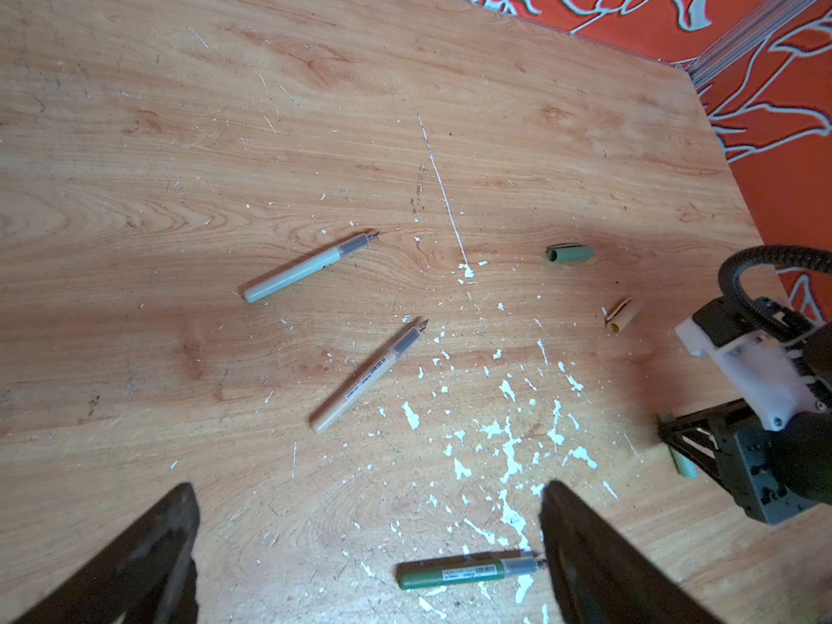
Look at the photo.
Prompt: Knock the pale green pen near x=329, y=256 into the dark green pen near x=471, y=570: which way does the dark green pen near x=471, y=570 go on camera, left or right?
[A] left
[B] right
Response: [B]

Prompt: Horizontally in the camera view, the space between the pale green pen near x=329, y=256 and the dark green pen near x=471, y=570 lies on which side of the dark green pen near x=471, y=570, left or right?
[A] left
[B] right
Response: [A]

